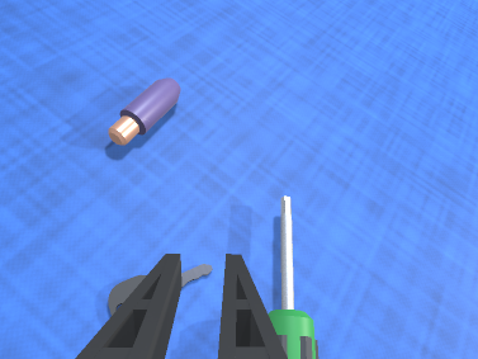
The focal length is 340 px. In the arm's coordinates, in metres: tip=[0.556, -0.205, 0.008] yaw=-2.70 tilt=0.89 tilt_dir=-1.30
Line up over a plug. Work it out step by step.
Plug: at (145, 110)
Spot straight below the gripper: (186, 308)
Offset right in the image ≈ -0.033 m
Offset up in the image ≈ 0.095 m
Image right, in the arm's axes = (cos(yaw), sin(yaw)) = (cos(-2.70), sin(-2.70)) = (-0.904, -0.427)
Image up, in the arm's axes = (-sin(yaw), cos(yaw)) = (0.427, -0.904)
Move = offset right × image right + offset up × image up = -0.033 × (-0.904, -0.427) + 0.095 × (0.427, -0.904) = (0.070, -0.072) m
Goal = tip + move = (0.556, -0.205) + (0.070, -0.072) = (0.626, -0.277) m
Distance to move = √(0.070² + (-0.072)²) = 0.100 m
Lined up to begin with (within 0.02 m)? 0.100 ≥ 0.02, so no
